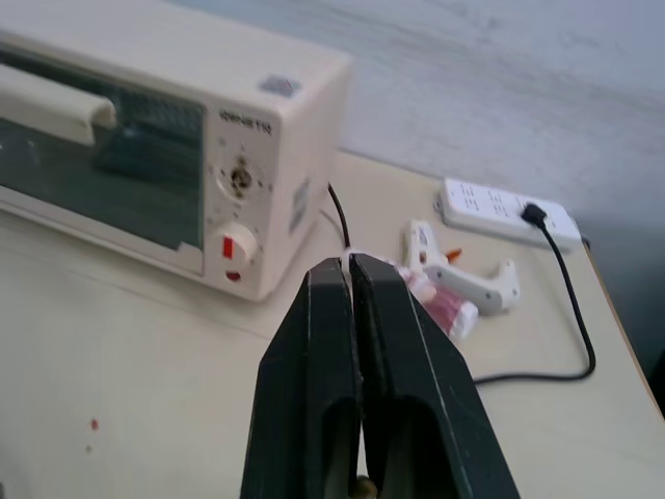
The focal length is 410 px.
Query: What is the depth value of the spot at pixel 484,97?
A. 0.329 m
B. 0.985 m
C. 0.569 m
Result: C. 0.569 m
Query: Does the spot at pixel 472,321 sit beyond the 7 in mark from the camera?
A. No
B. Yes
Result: B. Yes
